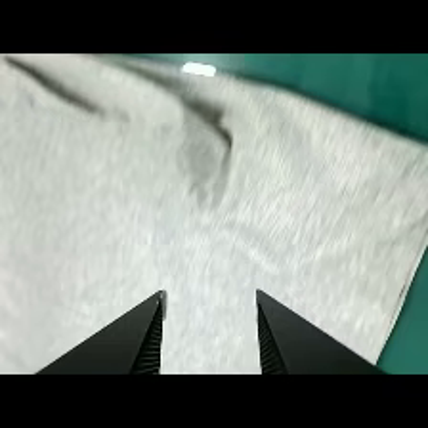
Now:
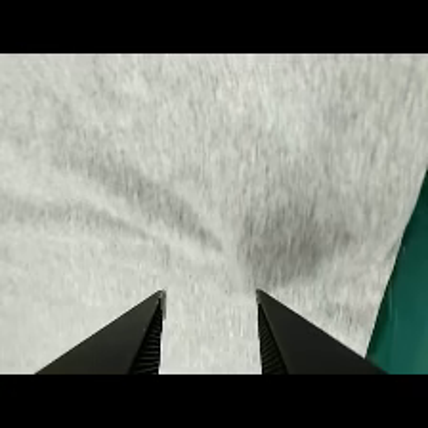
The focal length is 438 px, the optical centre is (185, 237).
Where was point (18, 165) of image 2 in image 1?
[127, 238]
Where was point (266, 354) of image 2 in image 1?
on the gripper
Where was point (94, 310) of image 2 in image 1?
hidden
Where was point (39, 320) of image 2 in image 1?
hidden
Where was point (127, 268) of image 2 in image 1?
[188, 326]
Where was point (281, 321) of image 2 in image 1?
on the gripper
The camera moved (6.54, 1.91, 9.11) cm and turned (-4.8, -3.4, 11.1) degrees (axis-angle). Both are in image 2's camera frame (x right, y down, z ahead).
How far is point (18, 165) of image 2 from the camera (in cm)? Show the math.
In image 1: (127, 238)
Lens distortion: small
Corrected for the turn = (127, 238) rotated by (4.8, 3.4, -11.1) degrees = (151, 210)
Shift in x = 151 - 18 = 133 px
Pixels from centre = 151 - 185 = -34 px
Depth = (focal length × move right - pixels from centre × move ahead) / shift = (438 × 6.54 - (-34) × 9.11) / 133 = (2864.52 - (-309.74)) / 133 = 3174.26 / 133 = 23.9 cm
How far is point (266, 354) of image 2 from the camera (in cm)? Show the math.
In image 1: it moves with the camera, so can't triangulate
Estimated depth ≈ 15.9 cm
